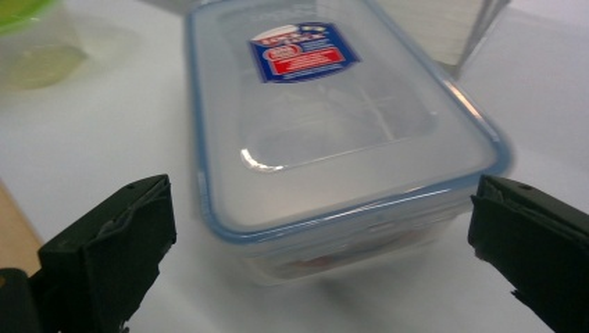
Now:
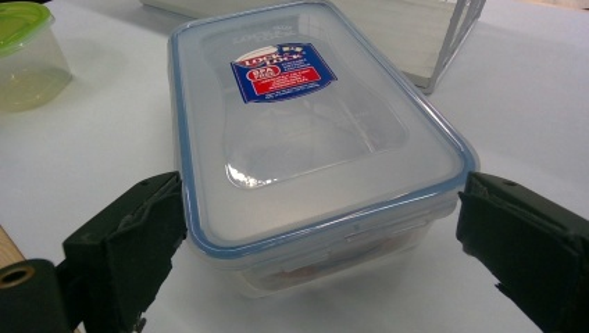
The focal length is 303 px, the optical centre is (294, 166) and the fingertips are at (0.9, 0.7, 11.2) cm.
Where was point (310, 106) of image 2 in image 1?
[327, 90]
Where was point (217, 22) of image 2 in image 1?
[235, 0]
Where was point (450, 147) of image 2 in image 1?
[483, 137]
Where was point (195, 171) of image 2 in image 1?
[209, 152]
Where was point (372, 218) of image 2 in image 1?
[389, 211]
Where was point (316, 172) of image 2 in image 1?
[333, 159]
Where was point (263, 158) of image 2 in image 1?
[279, 142]
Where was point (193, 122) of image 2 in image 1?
[208, 101]
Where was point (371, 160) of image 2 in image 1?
[391, 148]
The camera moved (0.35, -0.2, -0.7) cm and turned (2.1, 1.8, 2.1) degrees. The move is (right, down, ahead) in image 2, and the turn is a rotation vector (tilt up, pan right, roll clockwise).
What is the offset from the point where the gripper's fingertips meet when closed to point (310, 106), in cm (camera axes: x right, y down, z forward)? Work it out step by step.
In image 1: (327, 90)
Lens distortion: small
Without the rotation = (327, 90) rotated by (-2.1, -1.8, -2.1) degrees = (315, 101)
Parallax in x = 315 - 310 = 5 px, too small to triangulate
Depth by eye ~ 14.9 cm
Right of the camera = (x - centre x) * depth / focal length = (310 - 294) * 14.9 / 303 = 0.8 cm
Down from the camera = (y - centre y) * depth / focal length = (106 - 166) * 14.9 / 303 = -3.0 cm
From the fingertips = (right, down, depth) - fingertips = (0.8, -3.0, 14.9) - (0.9, 0.7, 11.2) = (-0.1, -3.7, 3.7) cm
Is that point where the fingertips would close? no
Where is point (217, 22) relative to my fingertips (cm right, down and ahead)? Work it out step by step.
In image 1: (235, 0)
Lens distortion: small
Without the rotation = (235, 0) rotated by (-2.1, -1.8, -2.1) degrees = (220, 15)
Parallax in y = 15 - 22 = -7 px, too small to triangulate
Depth by eye ~ 21.5 cm
Right of the camera = (x - centre x) * depth / focal length = (217 - 294) * 21.5 / 303 = -5.5 cm
Down from the camera = (y - centre y) * depth / focal length = (22 - 166) * 21.5 / 303 = -10.2 cm
From the fingertips = (right, down, depth) - fingertips = (-5.5, -10.2, 21.5) - (0.9, 0.7, 11.2) = (-6.4, -10.9, 10.3) cm
Is that point where the fingertips would close? no
